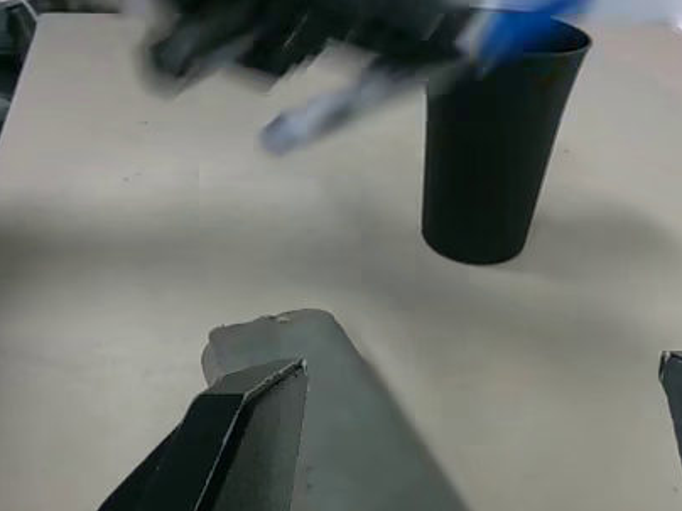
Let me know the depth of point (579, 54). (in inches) Point (579, 54) sits about 11.1 inches away.
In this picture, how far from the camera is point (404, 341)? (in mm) Maybe 296 millimetres.
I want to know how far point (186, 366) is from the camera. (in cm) Estimated at 27.9 centimetres.
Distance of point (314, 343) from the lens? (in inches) 9.8 inches or so.
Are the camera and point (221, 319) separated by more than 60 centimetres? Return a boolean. False
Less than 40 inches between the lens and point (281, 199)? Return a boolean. True
